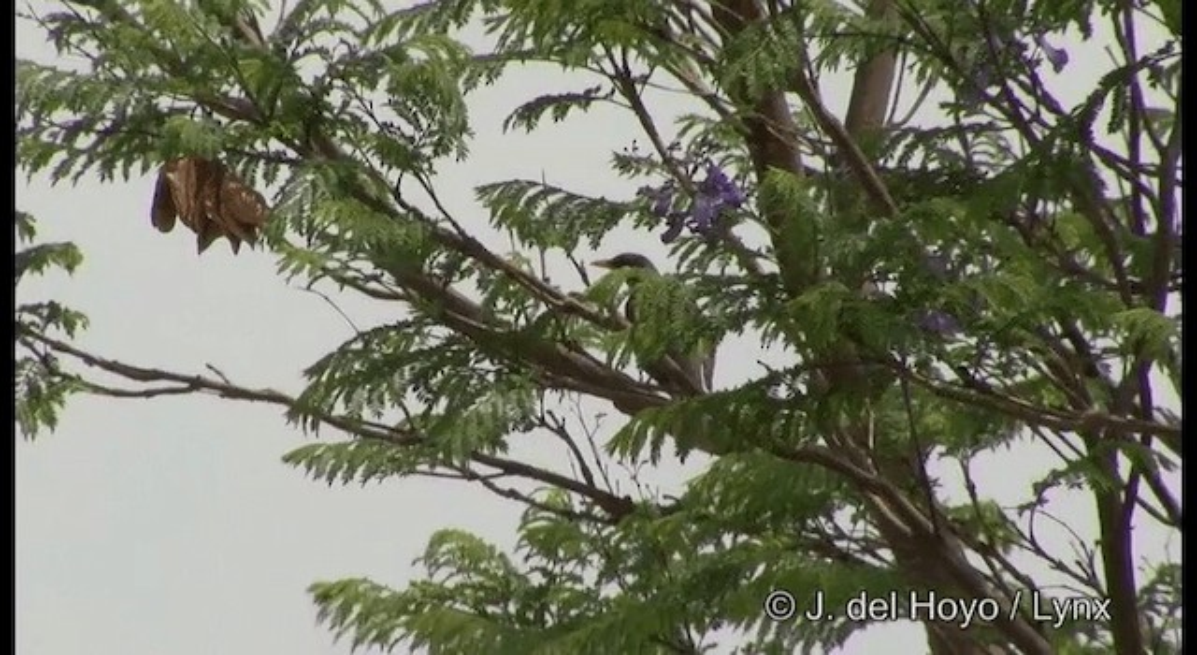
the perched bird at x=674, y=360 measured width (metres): 0.09
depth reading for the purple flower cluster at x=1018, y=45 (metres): 2.96
